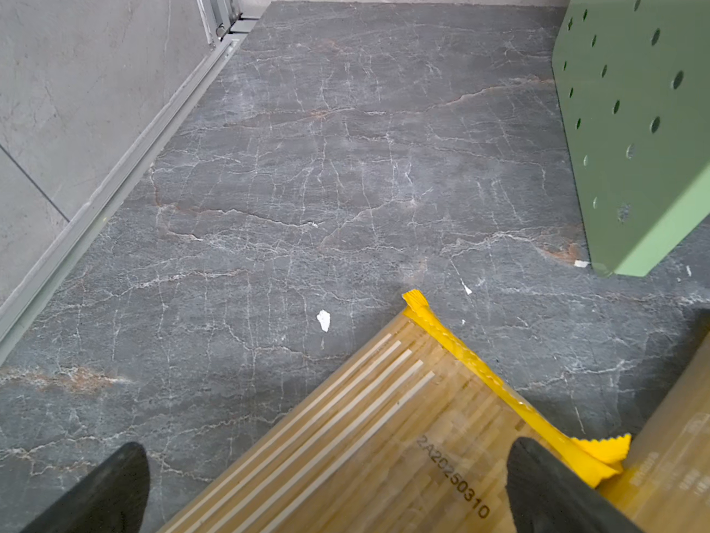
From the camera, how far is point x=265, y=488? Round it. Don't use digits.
twelve centimetres
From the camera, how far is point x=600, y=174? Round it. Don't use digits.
nineteen centimetres
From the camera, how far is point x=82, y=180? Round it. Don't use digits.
twenty-nine centimetres
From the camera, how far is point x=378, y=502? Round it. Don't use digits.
twelve centimetres
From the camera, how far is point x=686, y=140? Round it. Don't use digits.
fourteen centimetres
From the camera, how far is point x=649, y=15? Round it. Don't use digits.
sixteen centimetres
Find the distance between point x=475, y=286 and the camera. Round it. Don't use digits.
nineteen centimetres
